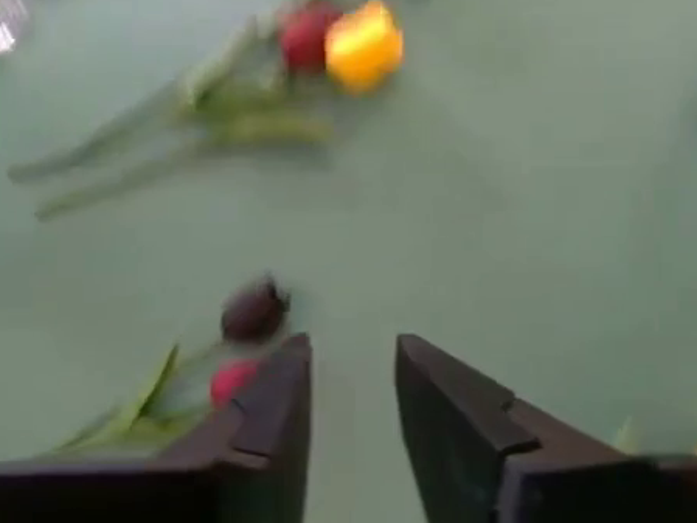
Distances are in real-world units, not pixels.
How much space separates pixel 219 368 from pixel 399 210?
15.7cm

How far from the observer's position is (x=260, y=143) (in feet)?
1.161

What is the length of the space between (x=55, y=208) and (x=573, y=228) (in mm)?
395

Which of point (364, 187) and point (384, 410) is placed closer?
point (384, 410)

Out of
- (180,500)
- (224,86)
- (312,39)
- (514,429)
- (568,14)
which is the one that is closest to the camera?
(180,500)

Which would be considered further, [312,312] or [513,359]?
[312,312]

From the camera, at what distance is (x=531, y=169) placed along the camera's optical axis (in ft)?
0.945

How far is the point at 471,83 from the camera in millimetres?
310

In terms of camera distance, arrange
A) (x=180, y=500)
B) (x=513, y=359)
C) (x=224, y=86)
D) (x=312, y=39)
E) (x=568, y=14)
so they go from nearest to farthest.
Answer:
(x=180, y=500)
(x=513, y=359)
(x=568, y=14)
(x=312, y=39)
(x=224, y=86)

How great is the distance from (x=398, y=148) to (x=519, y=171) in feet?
0.241

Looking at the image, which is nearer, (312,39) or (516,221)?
(516,221)

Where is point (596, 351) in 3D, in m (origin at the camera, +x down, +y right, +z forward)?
(0.045, 0.124, 0.259)

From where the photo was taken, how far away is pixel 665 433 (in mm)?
243

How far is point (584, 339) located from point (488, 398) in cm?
21.2

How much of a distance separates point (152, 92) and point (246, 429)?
399mm

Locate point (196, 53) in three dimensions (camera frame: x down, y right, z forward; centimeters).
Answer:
(-16.4, -12.0, 39.0)

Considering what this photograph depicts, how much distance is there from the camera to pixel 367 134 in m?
0.327

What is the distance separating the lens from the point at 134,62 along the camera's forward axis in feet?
1.354

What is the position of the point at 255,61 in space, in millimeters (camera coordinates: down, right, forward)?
(-145, -68, 364)

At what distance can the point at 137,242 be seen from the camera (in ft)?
1.230

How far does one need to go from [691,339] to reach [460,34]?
0.212 metres

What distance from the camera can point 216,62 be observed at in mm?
353

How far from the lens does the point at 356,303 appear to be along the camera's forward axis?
1.009 ft
